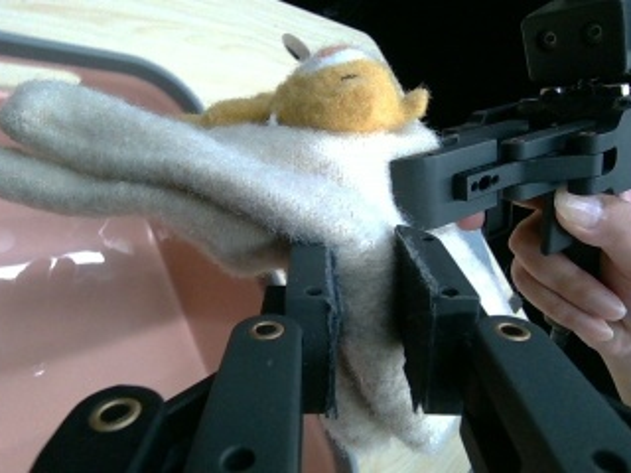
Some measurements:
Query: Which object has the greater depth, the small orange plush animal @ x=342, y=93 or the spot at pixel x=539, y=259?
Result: That would be the spot at pixel x=539, y=259.
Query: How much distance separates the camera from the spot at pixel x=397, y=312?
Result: Estimated at 9.2 cm.
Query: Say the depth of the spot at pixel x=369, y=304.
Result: Somewhere near 9.3 cm.
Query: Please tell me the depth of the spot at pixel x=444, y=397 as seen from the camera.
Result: It's roughly 7.4 cm from the lens.
